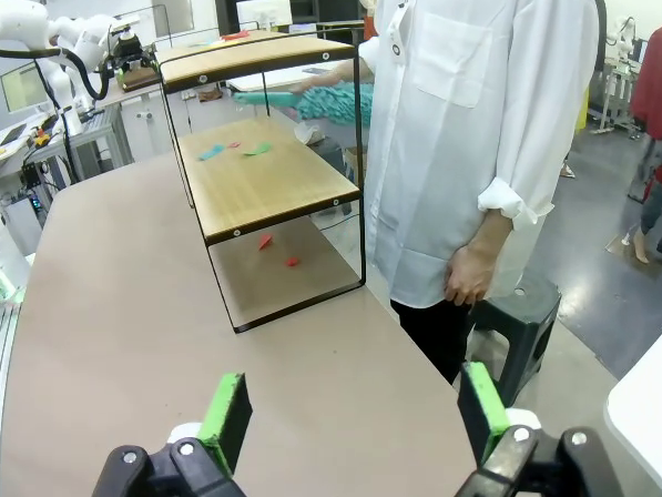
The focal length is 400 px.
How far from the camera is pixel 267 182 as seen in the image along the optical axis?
54.1 cm

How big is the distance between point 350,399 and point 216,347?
0.650 feet

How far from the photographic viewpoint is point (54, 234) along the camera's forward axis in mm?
810

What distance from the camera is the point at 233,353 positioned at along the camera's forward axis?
508mm

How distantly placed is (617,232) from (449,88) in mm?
2220

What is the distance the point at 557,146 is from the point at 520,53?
0.453ft

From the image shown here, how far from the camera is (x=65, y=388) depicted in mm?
460

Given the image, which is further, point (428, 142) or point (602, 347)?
point (602, 347)

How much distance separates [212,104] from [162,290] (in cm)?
472.3

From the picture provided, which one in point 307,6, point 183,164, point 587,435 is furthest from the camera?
point 307,6

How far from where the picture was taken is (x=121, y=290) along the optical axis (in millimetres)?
628

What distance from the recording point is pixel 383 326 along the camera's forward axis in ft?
1.744

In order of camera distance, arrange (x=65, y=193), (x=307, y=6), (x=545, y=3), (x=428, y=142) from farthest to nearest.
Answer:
(x=307, y=6) → (x=65, y=193) → (x=428, y=142) → (x=545, y=3)

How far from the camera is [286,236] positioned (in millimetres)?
719

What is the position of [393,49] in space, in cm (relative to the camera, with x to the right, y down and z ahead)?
(9.9, -32.3, 59.0)

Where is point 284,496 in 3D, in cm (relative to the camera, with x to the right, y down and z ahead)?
(-4.8, 25.0, 35.0)

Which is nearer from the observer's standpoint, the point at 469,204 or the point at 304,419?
the point at 304,419

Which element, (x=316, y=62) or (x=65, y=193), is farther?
(x=65, y=193)

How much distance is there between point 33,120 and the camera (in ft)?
7.741

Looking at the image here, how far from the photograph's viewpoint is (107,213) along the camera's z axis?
855mm

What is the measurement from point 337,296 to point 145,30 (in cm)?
657.4

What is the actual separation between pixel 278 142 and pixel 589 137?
3.928 metres

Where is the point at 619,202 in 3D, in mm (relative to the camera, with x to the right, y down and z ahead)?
(2057, -349, 2332)
